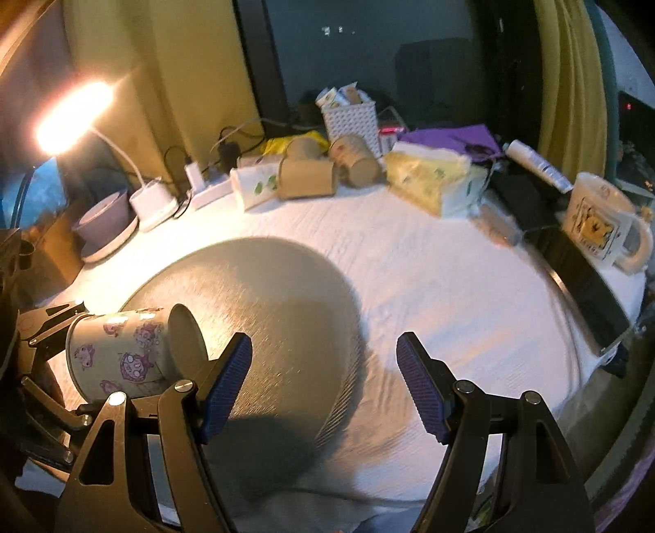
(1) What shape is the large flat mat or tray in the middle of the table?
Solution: Round.
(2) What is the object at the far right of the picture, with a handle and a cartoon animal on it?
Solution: It is a white mug.
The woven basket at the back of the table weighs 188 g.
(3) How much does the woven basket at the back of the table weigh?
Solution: 188 g.
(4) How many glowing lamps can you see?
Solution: There is one glowing lamp.
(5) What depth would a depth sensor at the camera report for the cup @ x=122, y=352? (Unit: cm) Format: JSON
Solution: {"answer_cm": 9.9}
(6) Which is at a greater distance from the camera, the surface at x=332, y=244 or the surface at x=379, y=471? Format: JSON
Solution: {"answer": "surface at x=332, y=244"}
